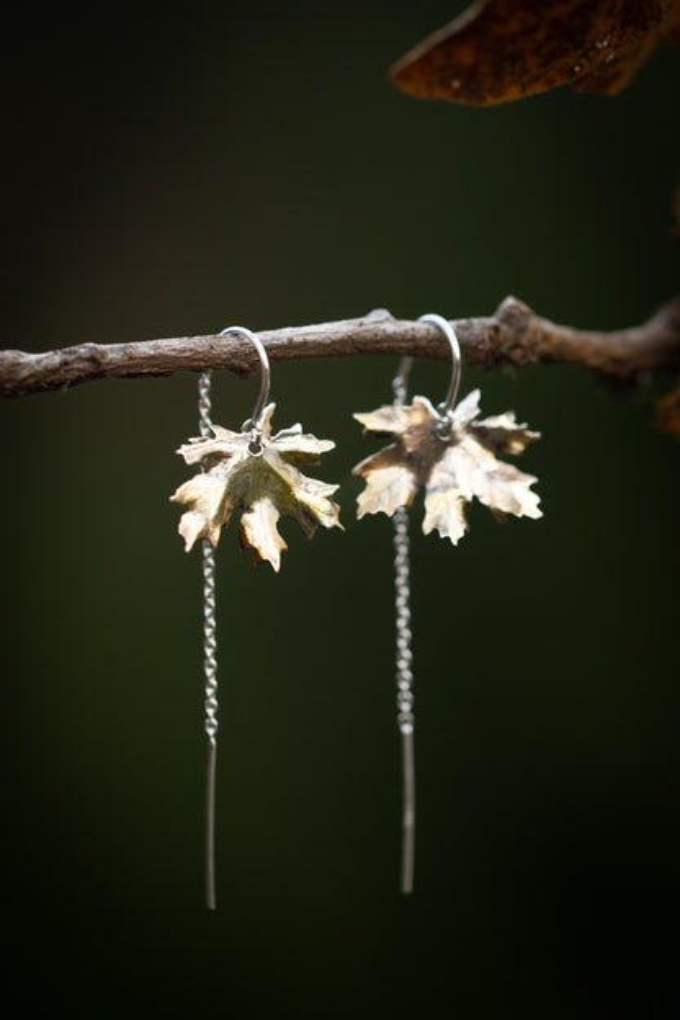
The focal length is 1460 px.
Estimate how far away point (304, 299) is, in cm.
20.6
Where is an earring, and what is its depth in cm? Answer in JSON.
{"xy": [259, 502], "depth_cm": 15.8}
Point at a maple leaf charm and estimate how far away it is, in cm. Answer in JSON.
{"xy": [445, 463], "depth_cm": 16.9}
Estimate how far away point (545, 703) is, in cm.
22.1
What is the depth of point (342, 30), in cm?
20.8
